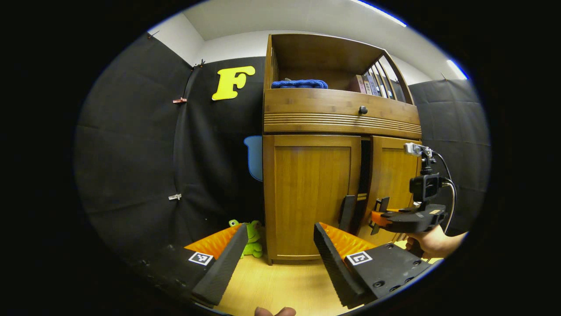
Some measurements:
camera-to-point 329,164 distance: 373mm
est. distance point 320,130 to point 220,186: 730mm
point 211,71 distance from lens: 755mm
point 375,155 depth value: 338mm
point 360,248 to point 329,164 straight line: 313mm
point 360,248-to-point 365,149 depth gap: 283mm
camera depth of point 220,186: 826mm
